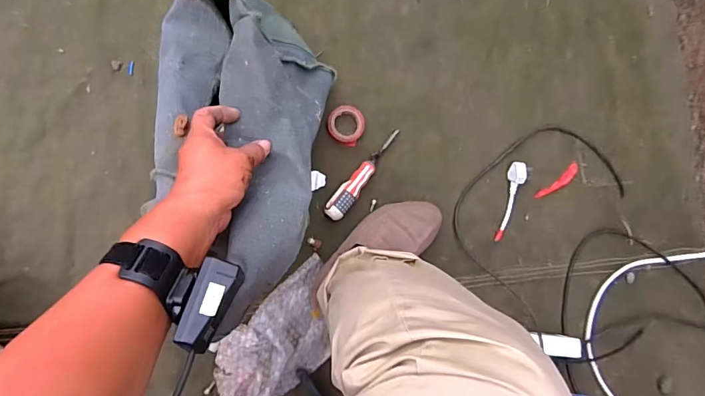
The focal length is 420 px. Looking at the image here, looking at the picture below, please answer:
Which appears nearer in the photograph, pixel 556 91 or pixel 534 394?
pixel 534 394

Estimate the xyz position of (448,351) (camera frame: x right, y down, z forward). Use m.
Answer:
(0.061, 0.099, 0.290)

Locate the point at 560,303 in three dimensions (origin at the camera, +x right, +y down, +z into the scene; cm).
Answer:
(36.3, 18.4, 79.8)

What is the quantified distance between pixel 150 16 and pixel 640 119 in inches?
36.10

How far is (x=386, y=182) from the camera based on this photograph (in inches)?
28.95

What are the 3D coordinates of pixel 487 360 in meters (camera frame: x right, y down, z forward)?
(0.081, 0.099, 0.275)

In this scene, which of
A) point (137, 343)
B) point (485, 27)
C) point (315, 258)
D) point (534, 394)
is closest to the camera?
point (534, 394)

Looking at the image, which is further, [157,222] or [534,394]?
[157,222]

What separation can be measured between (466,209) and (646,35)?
53.1cm

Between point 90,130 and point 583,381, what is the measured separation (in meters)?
0.930

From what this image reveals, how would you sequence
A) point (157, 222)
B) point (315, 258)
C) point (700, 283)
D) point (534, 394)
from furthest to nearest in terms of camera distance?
1. point (700, 283)
2. point (315, 258)
3. point (157, 222)
4. point (534, 394)

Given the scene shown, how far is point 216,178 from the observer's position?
374mm

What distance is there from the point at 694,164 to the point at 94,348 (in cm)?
103.5

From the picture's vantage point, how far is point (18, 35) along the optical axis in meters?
0.615

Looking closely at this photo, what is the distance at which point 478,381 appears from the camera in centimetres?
26.4

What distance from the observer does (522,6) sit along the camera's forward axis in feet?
2.646

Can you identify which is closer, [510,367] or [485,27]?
[510,367]

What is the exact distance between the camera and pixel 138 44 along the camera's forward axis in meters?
0.656

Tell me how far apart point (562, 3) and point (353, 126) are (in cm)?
49.7

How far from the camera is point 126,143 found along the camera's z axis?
0.657 m

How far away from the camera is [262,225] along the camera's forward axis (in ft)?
1.372

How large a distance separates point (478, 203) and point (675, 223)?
0.398m

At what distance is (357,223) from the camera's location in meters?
0.711
